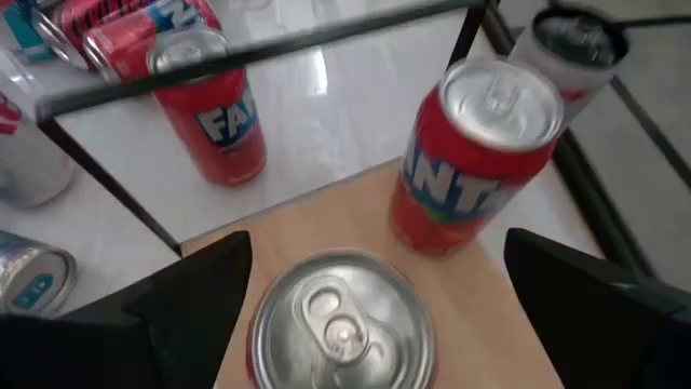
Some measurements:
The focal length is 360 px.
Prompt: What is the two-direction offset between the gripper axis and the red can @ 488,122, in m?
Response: 0.052 m to the right, then 0.031 m up

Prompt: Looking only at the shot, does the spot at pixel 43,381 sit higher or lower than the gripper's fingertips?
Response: Lower

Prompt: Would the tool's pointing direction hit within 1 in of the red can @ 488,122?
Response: Nope

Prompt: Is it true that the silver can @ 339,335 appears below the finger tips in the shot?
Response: Yep

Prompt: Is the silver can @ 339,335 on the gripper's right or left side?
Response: Left

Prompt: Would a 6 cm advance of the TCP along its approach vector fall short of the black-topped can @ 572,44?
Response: Yep

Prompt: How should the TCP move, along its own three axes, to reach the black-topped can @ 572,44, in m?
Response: 0.124 m to the right, then 0.066 m up, then 0.128 m forward

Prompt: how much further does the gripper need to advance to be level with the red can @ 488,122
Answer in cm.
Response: 6.0 cm

